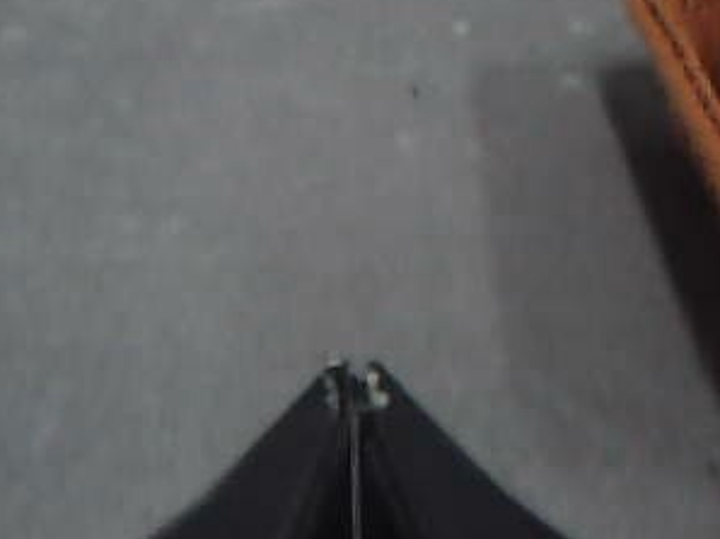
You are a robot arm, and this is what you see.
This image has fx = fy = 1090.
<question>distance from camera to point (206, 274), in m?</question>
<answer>0.372 m</answer>
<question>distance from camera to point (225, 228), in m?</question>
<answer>0.395 m</answer>
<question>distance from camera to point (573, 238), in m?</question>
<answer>0.396 m</answer>
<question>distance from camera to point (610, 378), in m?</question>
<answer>0.333 m</answer>
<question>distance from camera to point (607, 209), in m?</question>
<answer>0.411 m</answer>
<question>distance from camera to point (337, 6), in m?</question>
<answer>0.588 m</answer>
